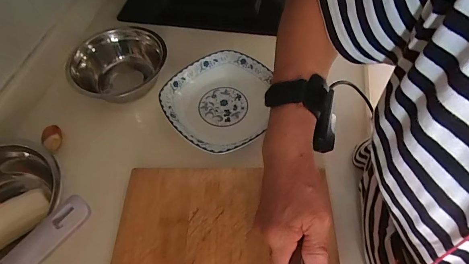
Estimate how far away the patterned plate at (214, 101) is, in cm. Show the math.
Opposite edges: (161, 108), (268, 109)
Real size ≈ 18.0 cm
Size in the image = √((268 − 161)² + (109 − 108)²) = 107 px
Focal length ≈ 300 px
Distance from the camera = focal length × real size / size in the image = 300 × 18.0 / 107 = 50.5 cm
